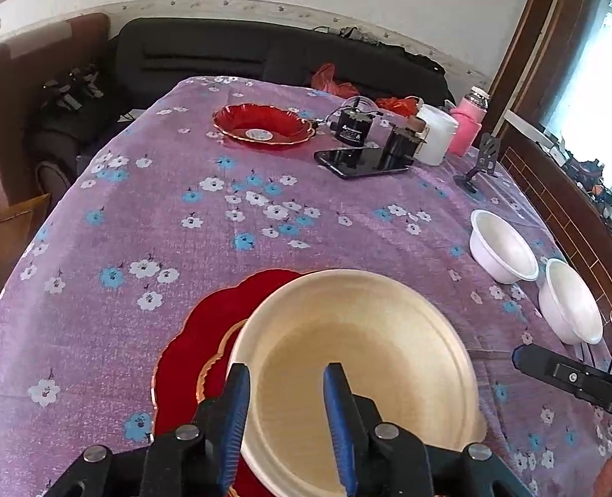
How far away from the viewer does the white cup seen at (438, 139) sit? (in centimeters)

55.0

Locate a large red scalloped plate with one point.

(198, 333)

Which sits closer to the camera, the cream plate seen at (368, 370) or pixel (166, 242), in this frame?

cream plate seen at (368, 370)

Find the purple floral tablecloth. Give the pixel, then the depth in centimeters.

(165, 232), 29.1 cm

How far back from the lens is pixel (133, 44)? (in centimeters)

116.4

